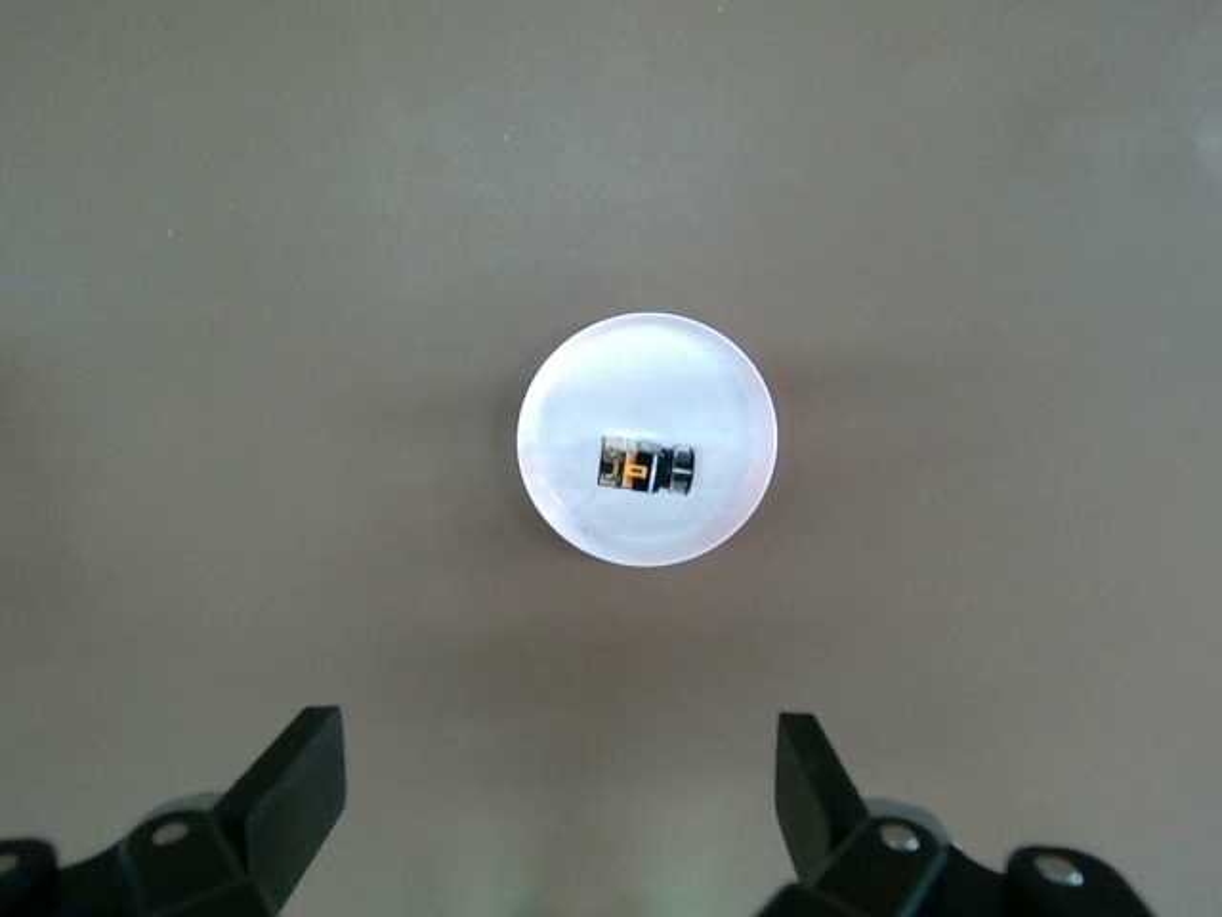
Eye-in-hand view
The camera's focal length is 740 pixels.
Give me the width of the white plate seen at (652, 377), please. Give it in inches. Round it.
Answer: 7 inches.
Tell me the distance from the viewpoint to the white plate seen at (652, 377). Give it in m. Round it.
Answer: 0.53 metres.
